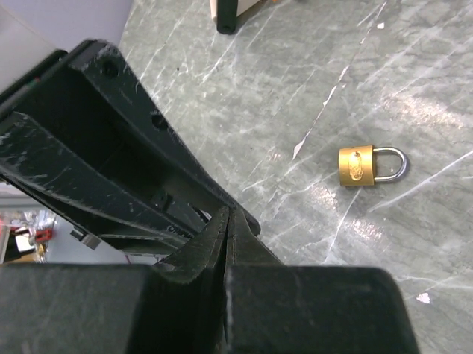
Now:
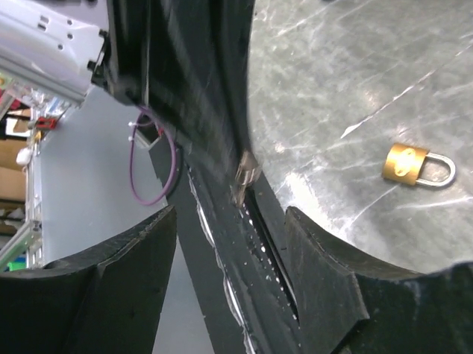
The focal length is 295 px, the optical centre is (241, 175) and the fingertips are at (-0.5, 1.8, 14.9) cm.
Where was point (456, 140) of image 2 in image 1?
[395, 124]
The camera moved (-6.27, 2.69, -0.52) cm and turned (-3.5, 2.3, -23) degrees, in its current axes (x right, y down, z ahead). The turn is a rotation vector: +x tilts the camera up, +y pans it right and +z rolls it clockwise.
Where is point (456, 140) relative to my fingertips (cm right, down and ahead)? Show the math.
In image 1: (395, 124)
Lens distortion: small
Corrected for the turn = (395, 124) rotated by (3.5, -2.3, 23) degrees = (392, 168)
Shift in x = 392 - 456 = -64 px
Pixels from centre = 392 - 241 = 151 px
Depth = (focal length * move right - pixels from centre * move ahead) / shift = (295 * (-6.27) - 151 * (-0.52)) / (-64) = (-1849.65 - (-78.52)) / (-64) = -1771.13 / (-64) = 27.7 cm
Right of the camera: about 20.6 cm
Down from the camera: about -3.4 cm
From the fingertips = (right, down, depth) - fingertips = (20.6, -3.4, 27.7) - (-0.5, 1.8, 14.9) = (21.1, -5.2, 12.8) cm
Between the fingers? no
